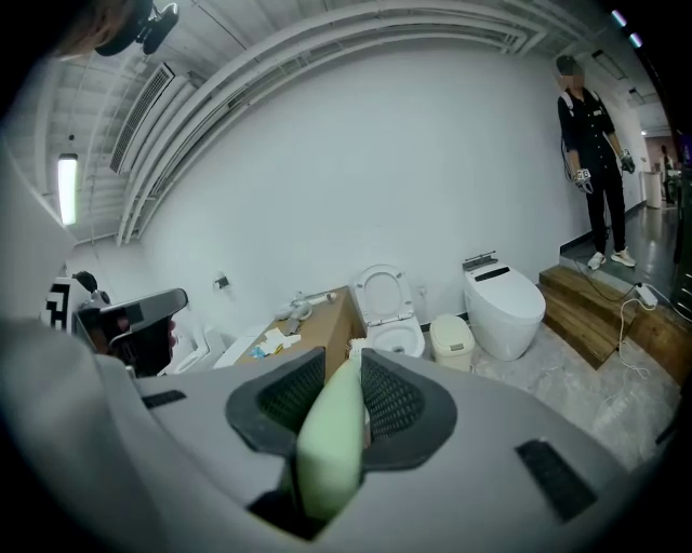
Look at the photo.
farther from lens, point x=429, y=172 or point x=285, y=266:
point x=285, y=266
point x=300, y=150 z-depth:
1.122 m
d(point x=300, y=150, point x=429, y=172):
1.023 m
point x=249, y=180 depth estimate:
1.250 m
